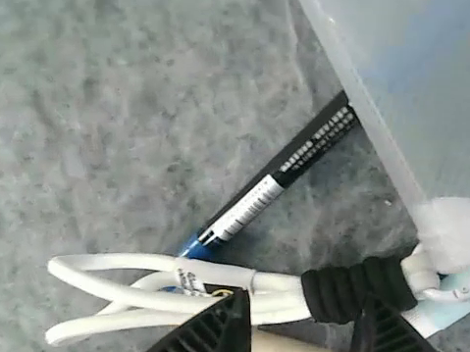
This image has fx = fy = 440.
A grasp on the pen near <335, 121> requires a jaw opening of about 0.011 metres.
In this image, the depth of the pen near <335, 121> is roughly 0.145 metres.
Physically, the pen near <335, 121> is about 0.082 metres in length.
